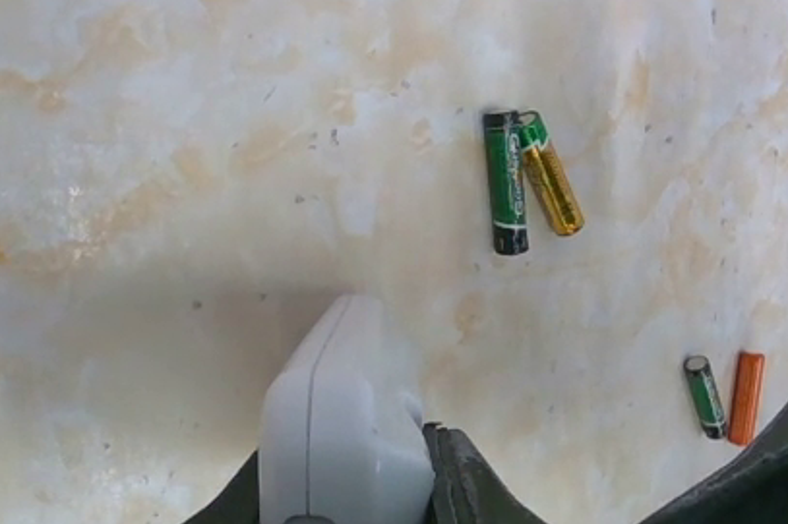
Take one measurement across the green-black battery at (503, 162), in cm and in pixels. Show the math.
Real span ≈ 4.2 cm
Edge pixels: (499, 113), (511, 254)
Span in the image = √((511 − 499)² + (254 − 113)²) = 142 px
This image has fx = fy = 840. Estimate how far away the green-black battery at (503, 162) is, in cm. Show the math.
Depth = focal length × real span ÷ span in the image = 840 × 4.2 ÷ 142 = 24.8 cm
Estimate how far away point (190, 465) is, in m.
0.202
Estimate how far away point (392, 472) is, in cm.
9.9
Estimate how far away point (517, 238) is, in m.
0.255
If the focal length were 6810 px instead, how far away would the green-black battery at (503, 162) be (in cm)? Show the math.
Depth = focal length × real span ÷ span in the image = 6810 × 4.2 ÷ 142 = 201.4 cm
